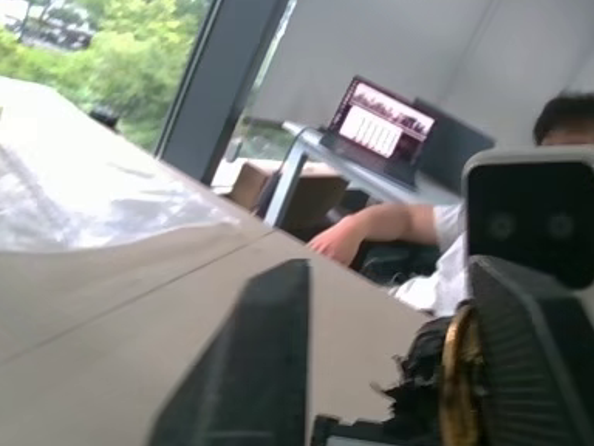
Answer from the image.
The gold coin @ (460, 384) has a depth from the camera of 9.7 cm.
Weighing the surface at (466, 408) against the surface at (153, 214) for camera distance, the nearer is the surface at (466, 408).
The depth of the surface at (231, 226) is 71.1 cm.
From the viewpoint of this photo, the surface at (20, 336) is 39.5 cm away.
